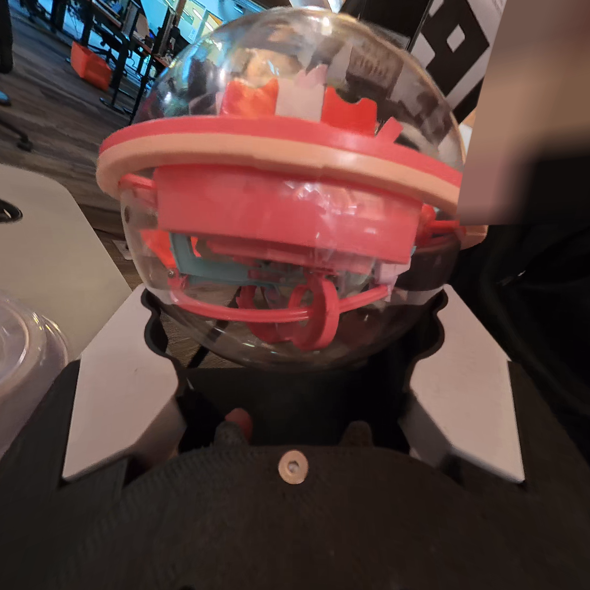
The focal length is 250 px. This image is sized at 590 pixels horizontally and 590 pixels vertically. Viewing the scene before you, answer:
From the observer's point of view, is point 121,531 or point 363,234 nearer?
point 121,531

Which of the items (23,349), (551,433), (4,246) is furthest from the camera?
(4,246)

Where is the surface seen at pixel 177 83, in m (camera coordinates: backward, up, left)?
(-0.080, 0.069, 0.038)

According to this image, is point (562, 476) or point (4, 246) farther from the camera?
point (4, 246)

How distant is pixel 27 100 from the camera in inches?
72.02

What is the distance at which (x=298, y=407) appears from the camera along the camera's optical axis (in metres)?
0.228

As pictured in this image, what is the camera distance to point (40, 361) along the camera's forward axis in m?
0.124

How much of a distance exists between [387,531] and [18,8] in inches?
273.28

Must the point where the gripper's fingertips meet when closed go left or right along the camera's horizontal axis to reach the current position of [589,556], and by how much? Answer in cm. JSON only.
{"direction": "right", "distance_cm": 5.0}

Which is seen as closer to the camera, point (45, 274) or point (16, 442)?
point (16, 442)

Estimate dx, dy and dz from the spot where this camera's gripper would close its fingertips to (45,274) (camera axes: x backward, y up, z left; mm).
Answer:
(-27, -1, 181)

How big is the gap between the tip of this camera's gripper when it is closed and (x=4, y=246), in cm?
20.8

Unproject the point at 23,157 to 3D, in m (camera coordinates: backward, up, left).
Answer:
(-1.339, 0.742, 1.467)

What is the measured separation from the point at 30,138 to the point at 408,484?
2403mm

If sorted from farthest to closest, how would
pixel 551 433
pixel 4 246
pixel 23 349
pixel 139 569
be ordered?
pixel 4 246
pixel 23 349
pixel 551 433
pixel 139 569

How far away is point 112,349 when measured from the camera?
80mm

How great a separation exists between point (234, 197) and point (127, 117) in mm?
4151

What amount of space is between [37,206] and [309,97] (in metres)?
0.277

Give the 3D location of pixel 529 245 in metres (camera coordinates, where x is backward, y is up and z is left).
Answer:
(-0.229, 0.046, -0.218)

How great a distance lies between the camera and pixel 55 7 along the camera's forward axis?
4029 mm

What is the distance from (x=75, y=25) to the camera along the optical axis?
12.870 ft

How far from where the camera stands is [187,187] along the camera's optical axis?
2.61 inches

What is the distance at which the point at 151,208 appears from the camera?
7.9 centimetres

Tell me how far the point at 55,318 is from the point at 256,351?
0.507ft

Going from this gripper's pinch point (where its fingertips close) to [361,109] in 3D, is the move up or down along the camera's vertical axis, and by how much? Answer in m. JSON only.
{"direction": "up", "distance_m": 0.039}

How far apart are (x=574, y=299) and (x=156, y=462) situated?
273 millimetres

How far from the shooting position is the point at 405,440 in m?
0.235
